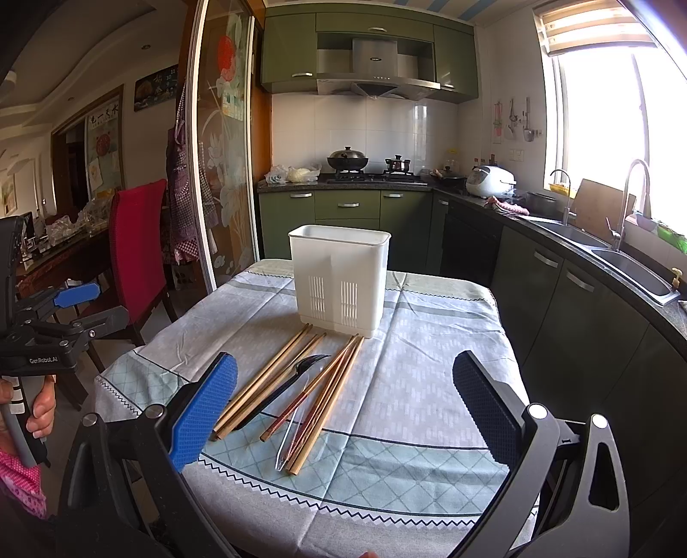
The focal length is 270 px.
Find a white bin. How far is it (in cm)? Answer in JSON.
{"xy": [339, 264], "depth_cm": 36.5}
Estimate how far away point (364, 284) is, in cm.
36.5
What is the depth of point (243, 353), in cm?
37.7
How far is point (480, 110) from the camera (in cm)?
162.4
